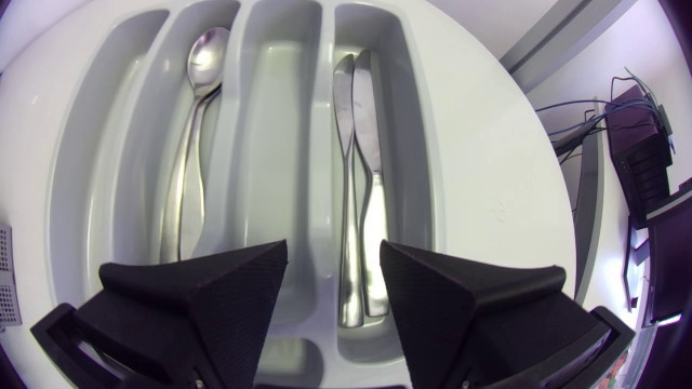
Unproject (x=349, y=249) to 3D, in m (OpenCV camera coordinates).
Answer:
(0.009, 0.046, 0.163)

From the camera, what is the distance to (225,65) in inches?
5.69

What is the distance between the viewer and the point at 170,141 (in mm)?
160

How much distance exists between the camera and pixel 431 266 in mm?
72

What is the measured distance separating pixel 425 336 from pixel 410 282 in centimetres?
2.2

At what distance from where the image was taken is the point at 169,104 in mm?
158

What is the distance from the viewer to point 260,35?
17.5 centimetres

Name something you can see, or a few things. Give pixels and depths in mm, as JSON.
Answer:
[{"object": "grey organizer", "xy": [283, 130], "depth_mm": 181}, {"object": "metal spoon", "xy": [193, 130], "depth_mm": 162}]

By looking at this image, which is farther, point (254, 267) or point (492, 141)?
point (492, 141)

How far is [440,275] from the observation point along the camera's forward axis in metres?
0.064

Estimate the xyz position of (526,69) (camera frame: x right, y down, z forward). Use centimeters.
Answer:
(28.7, -17.0, 25.9)

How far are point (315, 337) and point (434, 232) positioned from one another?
0.087 metres

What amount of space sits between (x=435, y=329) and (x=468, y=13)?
59.9 centimetres

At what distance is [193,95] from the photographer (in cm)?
17.3

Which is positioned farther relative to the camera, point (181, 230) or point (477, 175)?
point (477, 175)

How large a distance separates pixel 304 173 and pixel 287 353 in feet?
0.403

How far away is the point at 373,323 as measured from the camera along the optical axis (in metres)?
0.152

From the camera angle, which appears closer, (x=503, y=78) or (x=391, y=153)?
(x=391, y=153)
